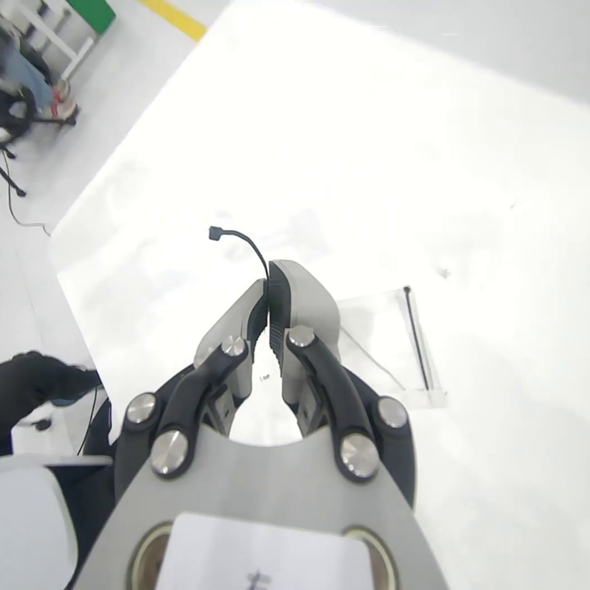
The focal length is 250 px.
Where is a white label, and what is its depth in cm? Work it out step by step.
Position in the image: (211, 552)
Opposite edges: (166, 551), (367, 551)
Span in pixels = 367 - 166 = 201 px
True span ≈ 3.6 cm
Distance from the camera = focal length × true span / span in pixels = 250 × 3.6 / 201 = 4.5 cm
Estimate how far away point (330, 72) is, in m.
0.320
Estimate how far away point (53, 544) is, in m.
0.281
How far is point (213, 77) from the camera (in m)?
0.400
